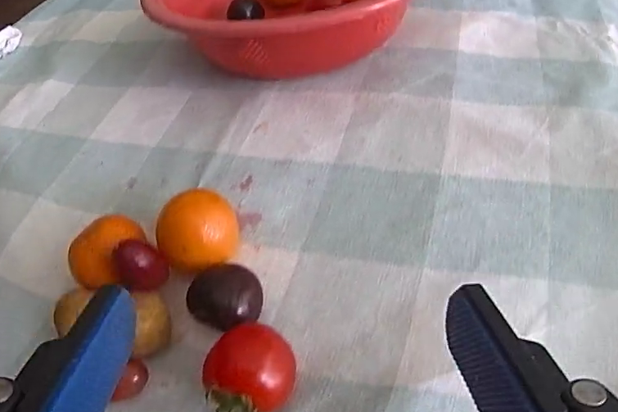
Where would you grab the small orange fruit at [196, 232], its left or right side, to pull it in toward the middle of the image?
right
If someone viewed this photo upside down, would the small orange fruit at [196, 232] look higher than the tomato at [251, 361] to them?
no
